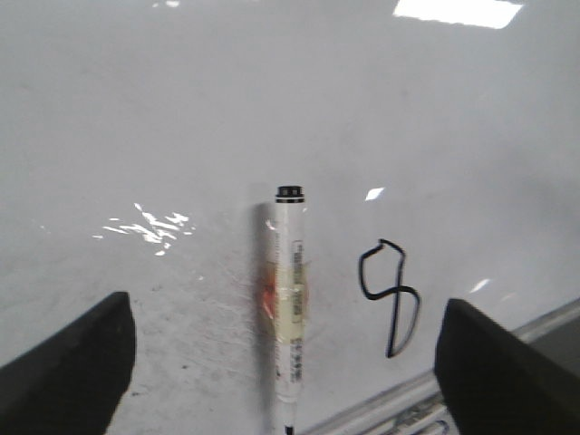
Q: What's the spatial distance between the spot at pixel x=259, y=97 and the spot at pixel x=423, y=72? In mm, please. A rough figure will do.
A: Around 142 millimeters, point to point.
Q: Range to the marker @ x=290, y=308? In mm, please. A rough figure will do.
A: Maybe 243 millimeters.
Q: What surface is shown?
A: A smooth, shiny grey surface
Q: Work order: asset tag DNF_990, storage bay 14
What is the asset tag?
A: DNF_990
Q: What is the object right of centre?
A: A thin, black, S-shaped bent piece
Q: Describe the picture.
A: A slim white pen-like object with a black end and a bent black piece lie on a shiny grey surface, with dark, blurry gripper fingers at the lower edges.
